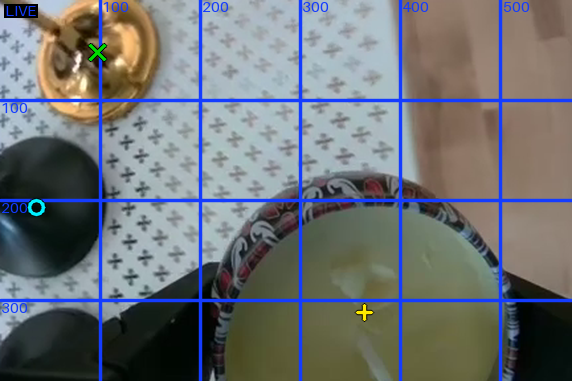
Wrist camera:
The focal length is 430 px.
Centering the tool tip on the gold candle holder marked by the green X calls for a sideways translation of 109 mm to the left.
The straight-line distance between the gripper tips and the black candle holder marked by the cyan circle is 153 mm.
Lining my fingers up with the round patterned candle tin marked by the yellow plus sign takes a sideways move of 2 mm to the right.
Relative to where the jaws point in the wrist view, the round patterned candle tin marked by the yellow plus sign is 2 mm down.
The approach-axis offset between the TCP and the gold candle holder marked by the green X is 110 mm.
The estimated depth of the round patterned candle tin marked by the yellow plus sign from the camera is 101 mm.
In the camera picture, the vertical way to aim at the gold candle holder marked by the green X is up.
